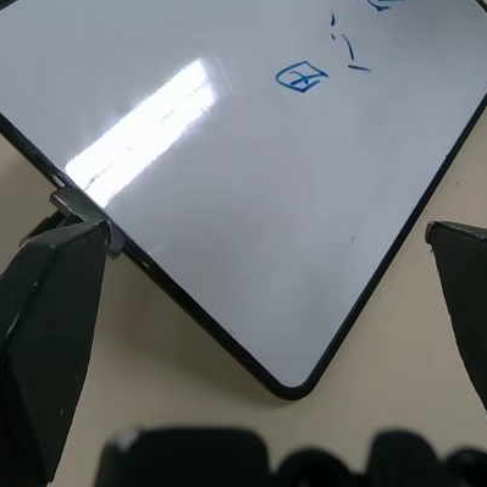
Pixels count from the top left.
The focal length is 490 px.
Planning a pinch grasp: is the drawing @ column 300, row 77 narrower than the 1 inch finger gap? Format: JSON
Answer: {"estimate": true}
